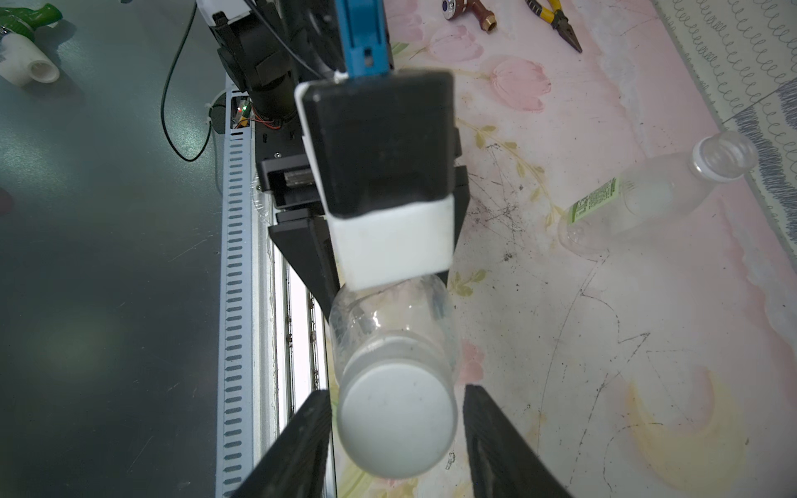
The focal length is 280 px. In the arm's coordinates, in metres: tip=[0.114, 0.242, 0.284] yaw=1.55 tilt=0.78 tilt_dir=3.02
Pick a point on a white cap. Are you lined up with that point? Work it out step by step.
White cap: pixel (397, 407)
Where the gripper would land, going straight down: (396, 402)
Error right in the picture ≈ -0.001 m
Error up in the picture ≈ 0.000 m
Picture right, in the arm's axes = (cos(yaw), sin(yaw)) = (cos(1.55), sin(1.55)) = (0.021, 1.000)
Picture up, in the arm's axes = (-sin(yaw), cos(yaw)) = (-1.000, 0.021)
Move = error right * picture right + error up * picture up = -0.001 * (0.021, 1.000) + 0.000 * (-1.000, 0.021) = (0.000, -0.001) m
New position = tip + move = (0.114, 0.242) + (0.000, -0.001) = (0.114, 0.241) m
Length of the move = sqrt(0.000^2 + (-0.001)^2) = 0.001 m
Lined up (within 0.02 m)? 0.001 < 0.02, so yes
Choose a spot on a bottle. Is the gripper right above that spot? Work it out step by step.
Bottle: pixel (662, 187)
Where the gripper would land, going straight down: (396, 402)
Error right in the picture ≈ 0.272 m
Error up in the picture ≈ 0.152 m
Picture right, in the arm's axes = (cos(yaw), sin(yaw)) = (cos(1.55), sin(1.55)) = (0.021, 1.000)
Picture up, in the arm's axes = (-sin(yaw), cos(yaw)) = (-1.000, 0.021)
Move = error right * picture right + error up * picture up = 0.272 * (0.021, 1.000) + 0.152 * (-1.000, 0.021) = (-0.146, 0.275) m
New position = tip + move = (0.114, 0.242) + (-0.146, 0.275) = (-0.032, 0.517) m
Length of the move = sqrt((-0.146)^2 + 0.275^2) = 0.311 m
Lined up (within 0.02 m)? 0.311 >= 0.02, so no
